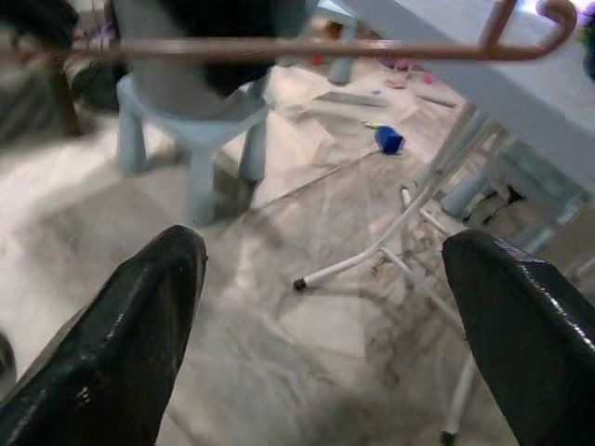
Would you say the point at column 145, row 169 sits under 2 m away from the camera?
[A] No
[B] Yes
[B]
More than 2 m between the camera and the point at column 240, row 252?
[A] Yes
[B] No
[B]
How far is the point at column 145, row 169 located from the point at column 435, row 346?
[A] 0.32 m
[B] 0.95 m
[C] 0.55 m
[B]
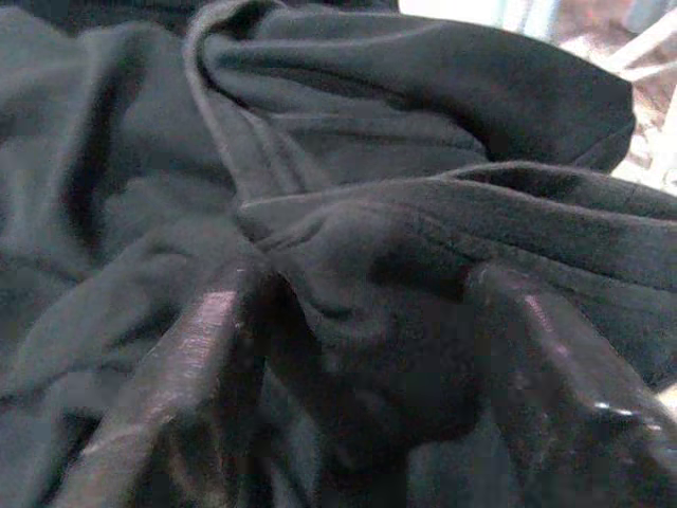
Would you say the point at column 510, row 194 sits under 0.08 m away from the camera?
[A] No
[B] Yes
[A]
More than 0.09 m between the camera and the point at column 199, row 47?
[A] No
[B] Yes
[B]
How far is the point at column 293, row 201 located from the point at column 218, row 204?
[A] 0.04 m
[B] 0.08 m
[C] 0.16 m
[A]
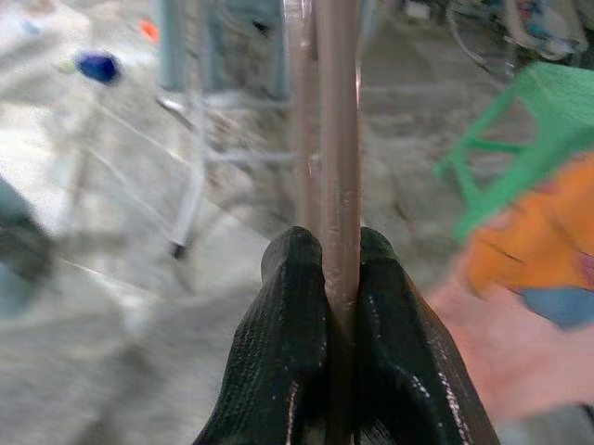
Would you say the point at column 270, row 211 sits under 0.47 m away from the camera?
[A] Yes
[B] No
[B]
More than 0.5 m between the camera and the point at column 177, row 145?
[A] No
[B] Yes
[B]
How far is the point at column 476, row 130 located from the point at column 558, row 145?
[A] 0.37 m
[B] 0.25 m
[B]
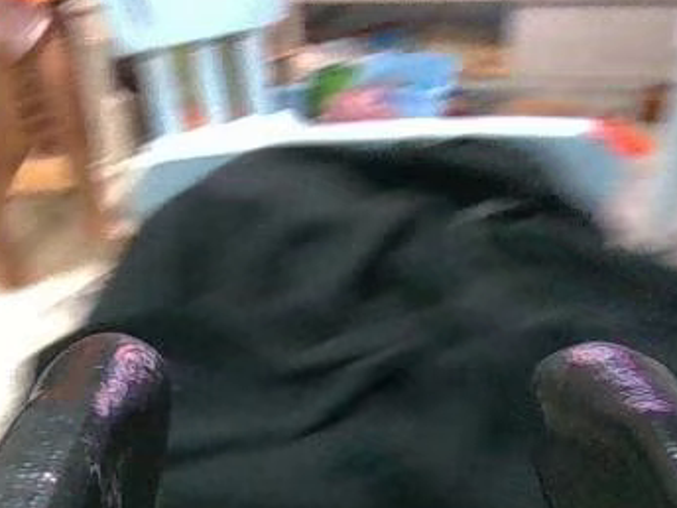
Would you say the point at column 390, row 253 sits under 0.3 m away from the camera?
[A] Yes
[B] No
[B]
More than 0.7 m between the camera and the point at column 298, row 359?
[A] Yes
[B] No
[B]
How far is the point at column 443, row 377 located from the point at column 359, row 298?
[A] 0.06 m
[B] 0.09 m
[B]
